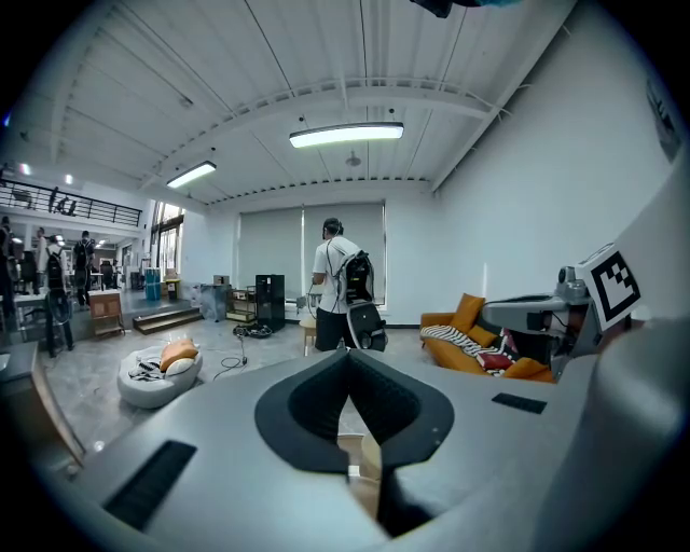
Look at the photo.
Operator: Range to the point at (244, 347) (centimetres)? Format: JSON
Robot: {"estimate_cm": 210.2}
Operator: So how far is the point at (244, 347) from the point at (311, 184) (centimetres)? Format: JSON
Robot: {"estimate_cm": 329.4}
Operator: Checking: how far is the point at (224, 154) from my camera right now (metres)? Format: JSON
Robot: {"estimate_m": 1.852}
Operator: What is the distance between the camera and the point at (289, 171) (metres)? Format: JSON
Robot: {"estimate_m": 2.648}
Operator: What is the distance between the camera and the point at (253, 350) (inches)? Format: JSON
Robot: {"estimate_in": 80.3}
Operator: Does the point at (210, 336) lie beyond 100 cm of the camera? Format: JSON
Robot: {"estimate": true}
